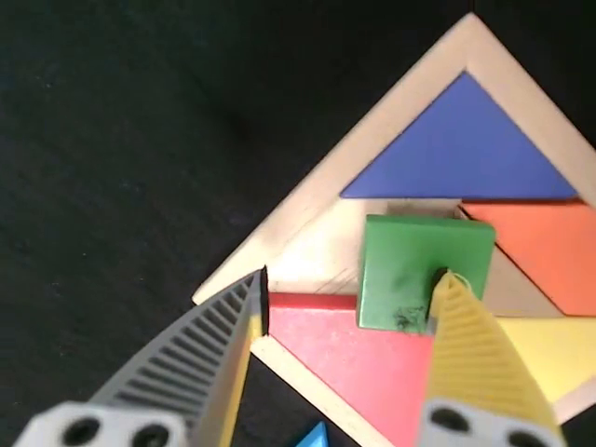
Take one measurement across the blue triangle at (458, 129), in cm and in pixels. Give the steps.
Physical size: about 3.4 cm
Opposite edges: (458, 76), (458, 197)
Size in the image = 197 - 76 = 121 px
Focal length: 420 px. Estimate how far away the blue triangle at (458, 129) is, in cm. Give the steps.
Depth = focal length * physical size / size in the image = 420 * 3.4 / 121 = 11.8 cm
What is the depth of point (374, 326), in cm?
13.1
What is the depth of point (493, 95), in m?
0.11
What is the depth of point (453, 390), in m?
0.08
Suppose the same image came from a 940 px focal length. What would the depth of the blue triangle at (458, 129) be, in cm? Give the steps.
Depth = focal length * physical size / size in the image = 940 * 3.4 / 121 = 26.4 cm
